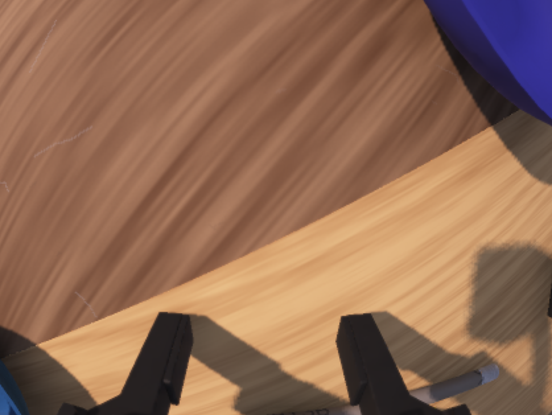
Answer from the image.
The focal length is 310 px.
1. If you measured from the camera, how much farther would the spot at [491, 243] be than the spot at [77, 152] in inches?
1.2
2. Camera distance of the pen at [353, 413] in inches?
4.3
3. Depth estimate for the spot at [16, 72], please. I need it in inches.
3.0
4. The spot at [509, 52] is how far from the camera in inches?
3.9
